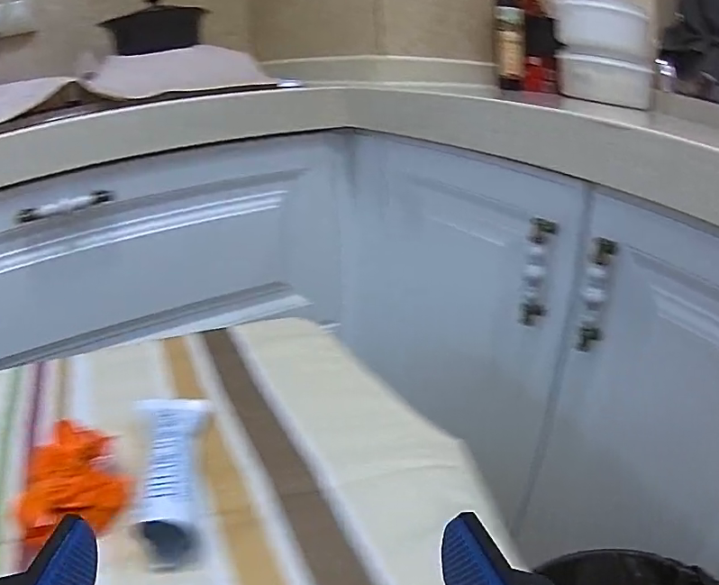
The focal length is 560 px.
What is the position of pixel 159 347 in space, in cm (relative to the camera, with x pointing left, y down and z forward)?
(16.0, 4.2, 42.5)

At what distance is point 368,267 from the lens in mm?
853

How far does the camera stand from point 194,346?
1.397ft

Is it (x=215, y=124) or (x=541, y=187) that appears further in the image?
(x=215, y=124)

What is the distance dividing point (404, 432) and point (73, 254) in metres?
0.491

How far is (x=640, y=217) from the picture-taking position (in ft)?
1.528

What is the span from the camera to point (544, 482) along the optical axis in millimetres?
631

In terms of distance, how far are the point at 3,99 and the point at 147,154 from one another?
0.215m

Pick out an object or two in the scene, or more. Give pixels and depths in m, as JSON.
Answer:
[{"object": "white tube", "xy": [168, 472], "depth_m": 0.244}, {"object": "orange crumpled wrapper", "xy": [69, 481], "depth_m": 0.229}, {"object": "beige L-shaped counter", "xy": [360, 110], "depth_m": 0.741}]

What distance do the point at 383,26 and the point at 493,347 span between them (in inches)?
21.52

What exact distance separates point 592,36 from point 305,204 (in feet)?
1.869

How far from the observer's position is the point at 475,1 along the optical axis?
93.4 cm

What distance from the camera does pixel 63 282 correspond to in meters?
0.618

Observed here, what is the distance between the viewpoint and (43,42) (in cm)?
94.0

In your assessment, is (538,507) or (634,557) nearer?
(634,557)

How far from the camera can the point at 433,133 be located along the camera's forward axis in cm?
64.3

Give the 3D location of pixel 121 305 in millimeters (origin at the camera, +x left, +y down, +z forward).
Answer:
(307, 11, 675)

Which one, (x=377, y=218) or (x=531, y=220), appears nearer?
(x=531, y=220)
